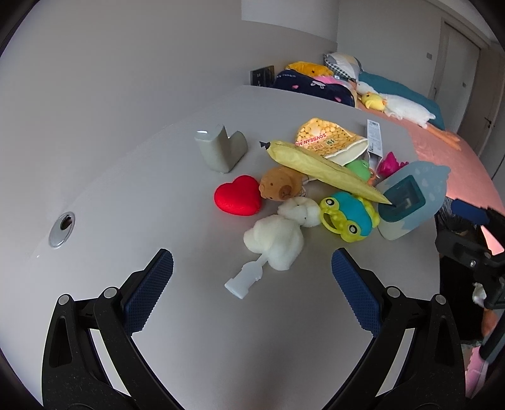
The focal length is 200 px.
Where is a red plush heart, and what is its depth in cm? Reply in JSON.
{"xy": [239, 197], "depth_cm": 18.3}
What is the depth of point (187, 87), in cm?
34.9
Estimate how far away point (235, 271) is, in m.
0.16
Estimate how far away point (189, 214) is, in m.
0.20
